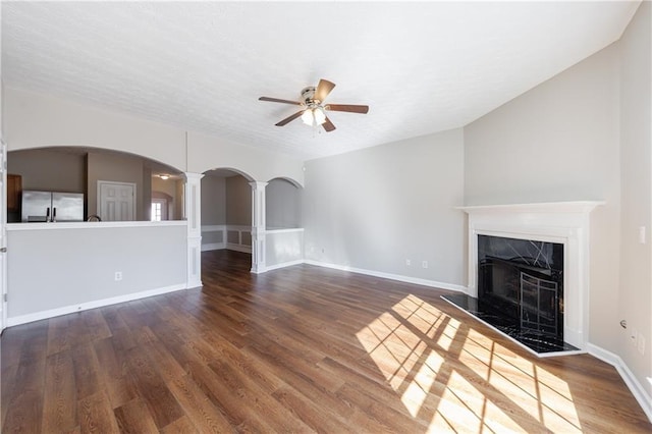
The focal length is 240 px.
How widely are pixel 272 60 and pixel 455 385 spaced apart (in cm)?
317

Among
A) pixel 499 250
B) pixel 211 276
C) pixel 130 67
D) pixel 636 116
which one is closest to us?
pixel 636 116

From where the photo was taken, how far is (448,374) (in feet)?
6.62

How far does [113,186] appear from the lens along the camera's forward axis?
565cm

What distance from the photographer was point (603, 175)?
2.26 m

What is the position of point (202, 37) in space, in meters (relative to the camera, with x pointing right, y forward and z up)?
(-1.01, 1.97, 1.46)

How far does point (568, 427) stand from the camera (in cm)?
151

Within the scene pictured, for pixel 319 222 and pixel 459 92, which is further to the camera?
pixel 319 222

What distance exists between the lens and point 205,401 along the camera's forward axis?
1.72 m

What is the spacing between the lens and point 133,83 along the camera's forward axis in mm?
2660

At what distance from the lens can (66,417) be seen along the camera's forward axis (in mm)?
1578

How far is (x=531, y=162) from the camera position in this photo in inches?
115

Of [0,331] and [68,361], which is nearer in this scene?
[68,361]

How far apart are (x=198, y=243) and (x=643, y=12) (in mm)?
5659

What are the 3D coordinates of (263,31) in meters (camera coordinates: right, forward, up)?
(-0.49, 1.90, 1.46)

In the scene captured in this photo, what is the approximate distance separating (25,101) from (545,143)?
604cm

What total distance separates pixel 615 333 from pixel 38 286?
20.3 ft

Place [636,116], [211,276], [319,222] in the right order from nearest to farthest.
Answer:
[636,116], [211,276], [319,222]

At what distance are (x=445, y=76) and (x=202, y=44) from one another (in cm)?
236

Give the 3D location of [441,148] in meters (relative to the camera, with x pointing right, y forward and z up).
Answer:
(2.02, 4.23, 1.20)

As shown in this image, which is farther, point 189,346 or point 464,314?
point 464,314

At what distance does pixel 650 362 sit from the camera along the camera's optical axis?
5.52ft

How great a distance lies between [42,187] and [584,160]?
29.5ft
